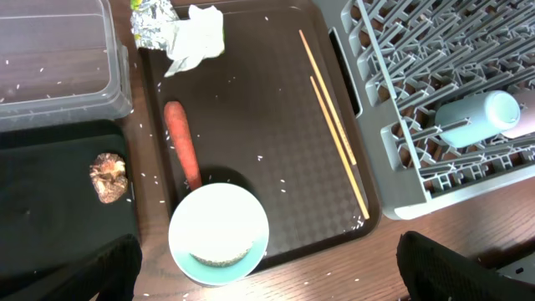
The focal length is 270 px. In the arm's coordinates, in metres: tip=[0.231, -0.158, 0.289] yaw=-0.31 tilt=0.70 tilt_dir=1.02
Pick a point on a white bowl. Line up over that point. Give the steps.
White bowl: at (219, 234)
Spot straight below the gripper: (225, 219)
Offset right in the image ≈ -0.007 m
Offset up in the image ≈ -0.020 m
Image right, in the arm's axes = (cos(yaw), sin(yaw)) = (cos(-0.31), sin(-0.31)) = (0.952, -0.305)
Image up, in the arm's axes = (-sin(yaw), cos(yaw)) = (0.305, 0.952)
Move = offset right · image right + offset up · image up = -0.007 · (0.952, -0.305) + (-0.020) · (0.305, 0.952) = (-0.013, -0.017) m
Target = tip + move = (0.231, -0.158) + (-0.013, -0.017) = (0.218, -0.175) m
Length of the move = √((-0.013)² + (-0.017)²) = 0.021 m
Lined up before the move (within 0.02 m)? 0.021 ≥ 0.02, so no
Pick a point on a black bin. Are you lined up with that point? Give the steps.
Black bin: at (50, 218)
Spot straight below the gripper: (225, 219)
Offset right in the image ≈ -0.218 m
Offset up in the image ≈ -0.002 m
Image right, in the arm's axes = (cos(yaw), sin(yaw)) = (cos(-0.31), sin(-0.31)) = (0.952, -0.305)
Image up, in the arm's axes = (-sin(yaw), cos(yaw)) = (0.305, 0.952)
Move = offset right · image right + offset up · image up = -0.218 · (0.952, -0.305) + (-0.002) · (0.305, 0.952) = (-0.208, 0.065) m
Target = tip + move = (0.231, -0.158) + (-0.208, 0.065) = (0.023, -0.093) m
Length of the move = √((-0.208)² + 0.065²) = 0.218 m
Lined up (within 0.02 m)? 0.218 ≥ 0.02, so no
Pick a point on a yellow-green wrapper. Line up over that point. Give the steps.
Yellow-green wrapper: at (152, 17)
Spot straight below the gripper: (225, 219)
Offset right in the image ≈ -0.113 m
Offset up in the image ≈ 0.263 m
Image right, in the arm's axes = (cos(yaw), sin(yaw)) = (cos(-0.31), sin(-0.31)) = (0.952, -0.305)
Image up, in the arm's axes = (-sin(yaw), cos(yaw)) = (0.305, 0.952)
Move = offset right · image right + offset up · image up = -0.113 · (0.952, -0.305) + 0.263 · (0.305, 0.952) = (-0.027, 0.285) m
Target = tip + move = (0.231, -0.158) + (-0.027, 0.285) = (0.204, 0.127) m
Length of the move = √((-0.027)² + 0.285²) = 0.286 m
Lined up before the move (within 0.02 m)? 0.286 ≥ 0.02, so no
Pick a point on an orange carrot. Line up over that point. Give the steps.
Orange carrot: at (181, 145)
Spot straight below the gripper: (225, 219)
Offset right in the image ≈ -0.064 m
Offset up in the image ≈ 0.097 m
Image right, in the arm's axes = (cos(yaw), sin(yaw)) = (cos(-0.31), sin(-0.31)) = (0.952, -0.305)
Image up, in the arm's axes = (-sin(yaw), cos(yaw)) = (0.305, 0.952)
Move = offset right · image right + offset up · image up = -0.064 · (0.952, -0.305) + 0.097 · (0.305, 0.952) = (-0.031, 0.112) m
Target = tip + move = (0.231, -0.158) + (-0.031, 0.112) = (0.200, -0.046) m
Length of the move = √((-0.031)² + 0.112²) = 0.116 m
Lined up before the move (within 0.02 m)? 0.116 ≥ 0.02, so no
